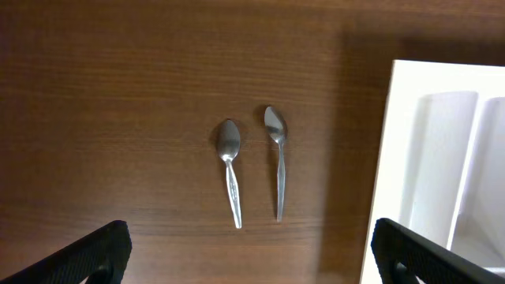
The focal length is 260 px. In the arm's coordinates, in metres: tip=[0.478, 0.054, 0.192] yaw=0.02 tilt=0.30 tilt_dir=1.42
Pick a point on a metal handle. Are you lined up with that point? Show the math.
Metal handle: pixel (232, 184)
Going straight down, the gripper lands at: (243, 143)
Error right in the image ≈ -0.012 m
Error up in the image ≈ -0.048 m
Image right, in the arm's axes = (cos(yaw), sin(yaw)) = (cos(0.02), sin(0.02)) = (1.000, 0.020)
Image up, in the arm's axes = (-sin(yaw), cos(yaw)) = (-0.020, 1.000)
Move = error right * image right + error up * image up = -0.012 * (1.000, 0.020) + (-0.048) * (-0.020, 1.000) = (-0.011, -0.048) m
Goal = tip + move = (0.478, 0.054) + (-0.011, -0.048) = (0.467, 0.006) m
Length of the move = sqrt((-0.011)^2 + (-0.048)^2) = 0.049 m
Lined up (within 0.02 m)? 0.049 >= 0.02, so no
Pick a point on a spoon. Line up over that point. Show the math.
Spoon: pixel (229, 140)
Going straight down, the gripper lands at: (243, 143)
Error right in the image ≈ -0.016 m
Error up in the image ≈ 0.003 m
Image right, in the arm's axes = (cos(yaw), sin(yaw)) = (cos(0.02), sin(0.02)) = (1.000, 0.020)
Image up, in the arm's axes = (-sin(yaw), cos(yaw)) = (-0.020, 1.000)
Move = error right * image right + error up * image up = -0.016 * (1.000, 0.020) + 0.003 * (-0.020, 1.000) = (-0.016, 0.003) m
Goal = tip + move = (0.478, 0.054) + (-0.016, 0.003) = (0.462, 0.057) m
Length of the move = sqrt((-0.016)^2 + 0.003^2) = 0.016 m
Lined up before moving (within 0.02 m)? 0.016 < 0.02, so yes
